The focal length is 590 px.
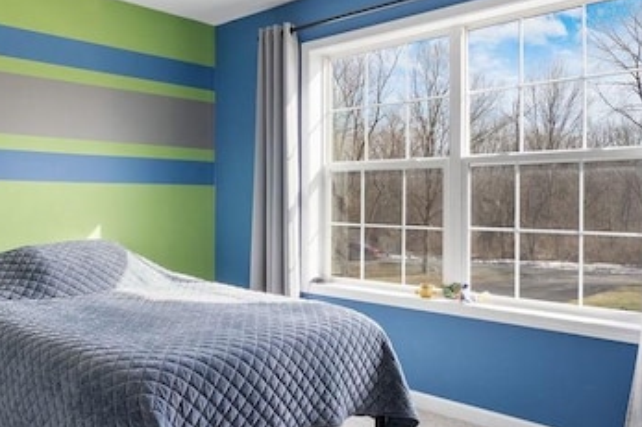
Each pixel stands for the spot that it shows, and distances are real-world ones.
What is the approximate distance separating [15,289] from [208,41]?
96.7 inches

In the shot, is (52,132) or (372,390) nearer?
(372,390)

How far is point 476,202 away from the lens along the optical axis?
11.3ft

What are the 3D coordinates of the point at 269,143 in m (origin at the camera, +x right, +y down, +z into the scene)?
(-0.36, -0.47, 3.93)

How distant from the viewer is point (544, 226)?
10.6 feet

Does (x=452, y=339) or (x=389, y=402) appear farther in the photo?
(x=452, y=339)

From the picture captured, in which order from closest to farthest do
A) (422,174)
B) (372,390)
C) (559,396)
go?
(372,390), (559,396), (422,174)

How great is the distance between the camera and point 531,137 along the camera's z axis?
129 inches

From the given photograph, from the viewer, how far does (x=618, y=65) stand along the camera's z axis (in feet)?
9.98

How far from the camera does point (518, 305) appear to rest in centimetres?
326

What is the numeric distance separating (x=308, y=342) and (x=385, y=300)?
4.48 feet

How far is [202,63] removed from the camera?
4349 mm

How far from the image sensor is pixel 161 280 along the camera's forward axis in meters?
3.32

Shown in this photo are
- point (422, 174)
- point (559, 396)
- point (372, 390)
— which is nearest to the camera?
point (372, 390)

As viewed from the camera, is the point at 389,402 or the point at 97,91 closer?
the point at 389,402

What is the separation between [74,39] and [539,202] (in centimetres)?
284

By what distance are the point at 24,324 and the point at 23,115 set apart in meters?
1.58

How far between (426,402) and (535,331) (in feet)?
2.45

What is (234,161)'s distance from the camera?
4.32 meters

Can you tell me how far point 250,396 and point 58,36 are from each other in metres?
2.63

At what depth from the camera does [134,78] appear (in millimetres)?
3864

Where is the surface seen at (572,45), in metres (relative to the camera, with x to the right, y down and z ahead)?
(1.20, -0.83, 3.16)

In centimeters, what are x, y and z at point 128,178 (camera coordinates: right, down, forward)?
(-131, -24, 384)
